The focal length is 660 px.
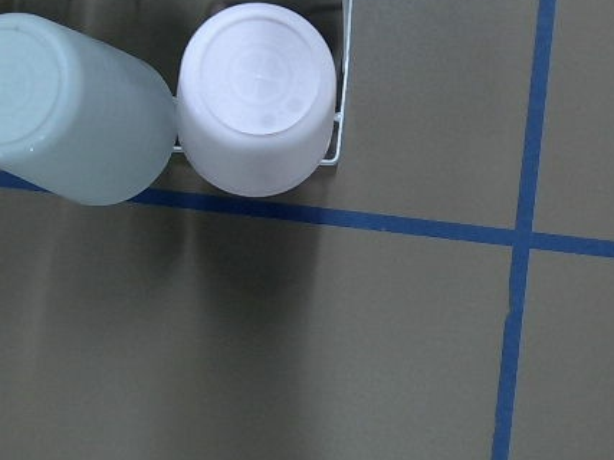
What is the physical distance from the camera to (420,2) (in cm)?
39.4

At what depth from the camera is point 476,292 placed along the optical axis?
15.46 inches

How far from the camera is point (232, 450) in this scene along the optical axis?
1.310ft

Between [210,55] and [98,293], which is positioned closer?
[210,55]

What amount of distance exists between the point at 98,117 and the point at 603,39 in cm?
29.8

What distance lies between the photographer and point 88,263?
403mm

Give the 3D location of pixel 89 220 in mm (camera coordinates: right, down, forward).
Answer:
(-131, -6, 403)

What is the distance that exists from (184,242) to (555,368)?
23.0 cm

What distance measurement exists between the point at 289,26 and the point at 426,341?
8.71 inches

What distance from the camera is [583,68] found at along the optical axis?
39.0cm

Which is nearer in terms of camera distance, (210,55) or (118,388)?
(210,55)

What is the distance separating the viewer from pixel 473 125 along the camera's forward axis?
0.393m

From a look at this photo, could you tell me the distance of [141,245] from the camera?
1.319 feet

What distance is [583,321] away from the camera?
1.279 ft

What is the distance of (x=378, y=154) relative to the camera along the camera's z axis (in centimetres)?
39.5

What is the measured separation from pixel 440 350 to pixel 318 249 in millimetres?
93

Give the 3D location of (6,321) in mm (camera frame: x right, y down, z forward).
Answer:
(-181, 55, 406)

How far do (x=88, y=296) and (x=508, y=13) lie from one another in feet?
0.998

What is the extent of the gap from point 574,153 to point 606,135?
0.021 metres

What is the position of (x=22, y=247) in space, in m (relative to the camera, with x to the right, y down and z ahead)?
(-0.172, 0.011, 0.405)

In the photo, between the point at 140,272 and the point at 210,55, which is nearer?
the point at 210,55
